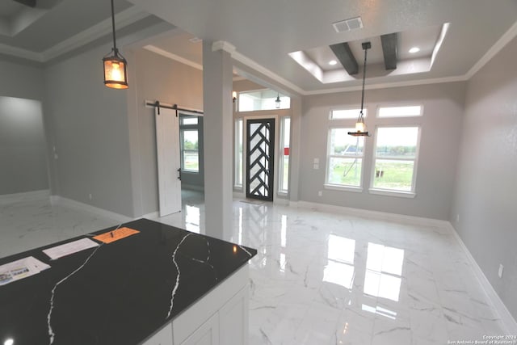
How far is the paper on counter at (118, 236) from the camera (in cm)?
170.8
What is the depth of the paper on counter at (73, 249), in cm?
147.4
